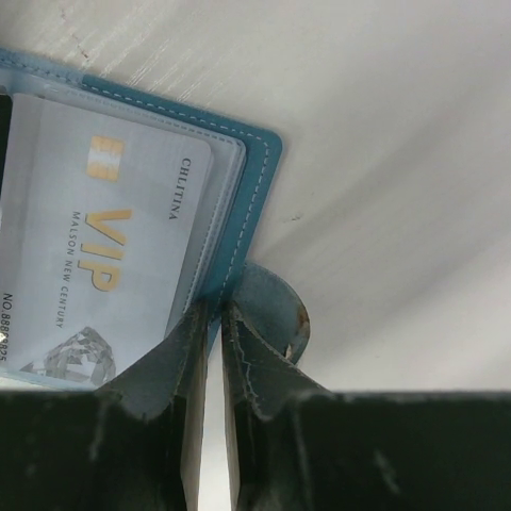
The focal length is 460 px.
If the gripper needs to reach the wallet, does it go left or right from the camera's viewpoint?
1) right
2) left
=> 2
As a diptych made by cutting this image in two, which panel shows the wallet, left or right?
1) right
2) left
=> 2
